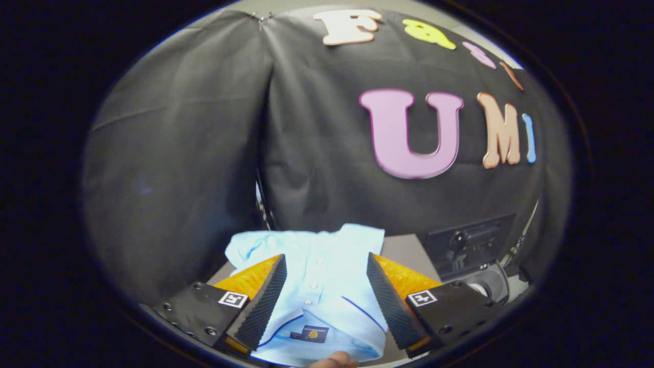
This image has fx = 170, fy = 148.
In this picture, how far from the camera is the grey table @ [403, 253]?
Approximately 10.5 inches
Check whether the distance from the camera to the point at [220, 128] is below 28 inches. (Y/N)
Y
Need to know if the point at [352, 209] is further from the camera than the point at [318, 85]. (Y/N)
Y
